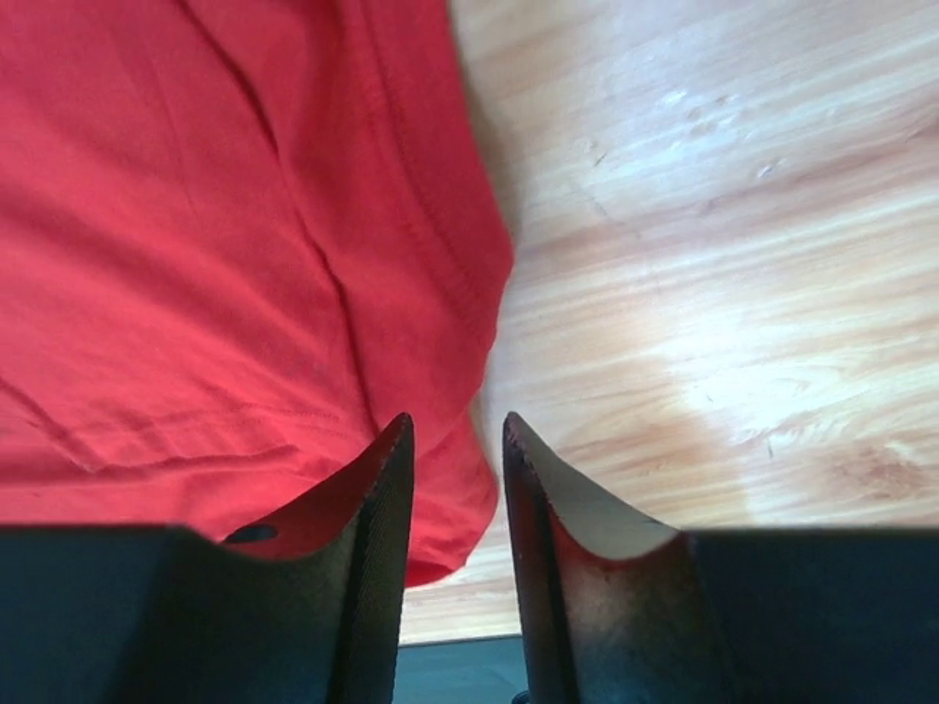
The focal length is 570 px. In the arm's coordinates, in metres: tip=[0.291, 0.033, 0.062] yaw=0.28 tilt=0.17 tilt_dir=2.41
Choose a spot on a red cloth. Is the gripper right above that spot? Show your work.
Red cloth: at (256, 260)
Where the gripper would land: (471, 327)
Gap right in the picture: about -0.068 m
Gap up in the picture: about 0.018 m
Picture right, in the arm's axes = (cos(yaw), sin(yaw)) = (cos(0.28), sin(0.28)) = (0.961, 0.276)
Picture up, in the arm's axes = (-sin(yaw), cos(yaw)) = (-0.276, 0.961)
Move = gap right * picture right + gap up * picture up = -0.068 * (0.961, 0.276) + 0.018 * (-0.276, 0.961) = (-0.070, -0.001) m
Goal = tip + move = (0.291, 0.033) + (-0.070, -0.001) = (0.221, 0.032) m
Distance to move = sqrt((-0.070)^2 + (-0.001)^2) = 0.070 m
Lined up (within 0.02 m)? 0.070 >= 0.02, so no
